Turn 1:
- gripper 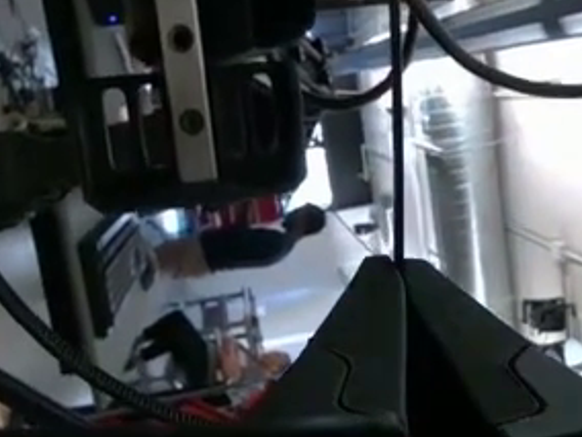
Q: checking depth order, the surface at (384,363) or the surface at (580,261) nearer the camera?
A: the surface at (384,363)
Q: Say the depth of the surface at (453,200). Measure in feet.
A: ~13.5 ft
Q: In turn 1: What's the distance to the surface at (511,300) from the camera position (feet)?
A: ~13.6 ft
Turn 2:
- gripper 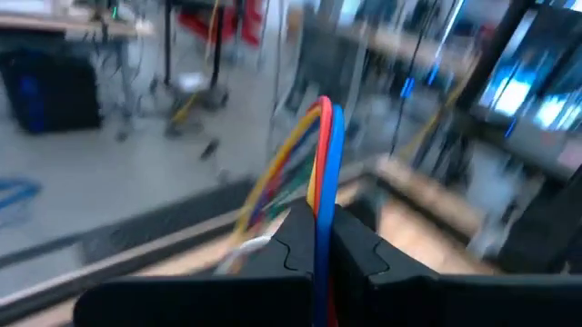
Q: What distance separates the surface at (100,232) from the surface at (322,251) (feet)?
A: ~2.9 ft
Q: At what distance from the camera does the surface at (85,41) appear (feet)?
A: ~6.4 ft
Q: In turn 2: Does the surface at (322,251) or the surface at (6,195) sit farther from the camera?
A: the surface at (6,195)
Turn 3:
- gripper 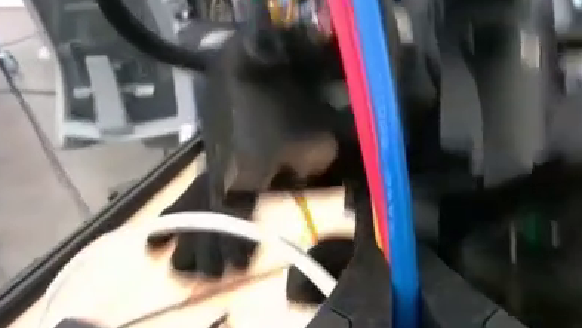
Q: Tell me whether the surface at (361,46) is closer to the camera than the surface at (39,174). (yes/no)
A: yes
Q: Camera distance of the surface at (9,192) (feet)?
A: ~7.9 ft
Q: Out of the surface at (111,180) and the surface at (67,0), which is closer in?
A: the surface at (67,0)
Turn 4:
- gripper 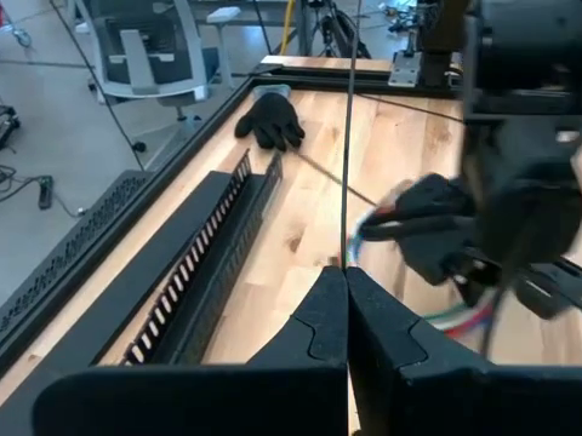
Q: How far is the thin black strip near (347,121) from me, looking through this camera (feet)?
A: ~2.2 ft
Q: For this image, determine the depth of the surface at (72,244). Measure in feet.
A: ~3.0 ft
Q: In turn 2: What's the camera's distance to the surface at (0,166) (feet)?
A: ~5.4 ft
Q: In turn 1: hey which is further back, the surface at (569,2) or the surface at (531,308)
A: the surface at (531,308)
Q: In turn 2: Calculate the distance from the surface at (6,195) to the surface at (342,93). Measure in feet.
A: ~6.1 ft
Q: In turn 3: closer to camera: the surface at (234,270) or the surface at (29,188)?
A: the surface at (234,270)
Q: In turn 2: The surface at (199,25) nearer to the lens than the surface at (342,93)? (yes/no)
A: no
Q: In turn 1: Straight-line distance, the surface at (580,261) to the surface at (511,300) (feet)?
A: ~2.6 ft
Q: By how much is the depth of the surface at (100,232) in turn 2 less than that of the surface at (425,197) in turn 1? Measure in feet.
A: 11.8 ft
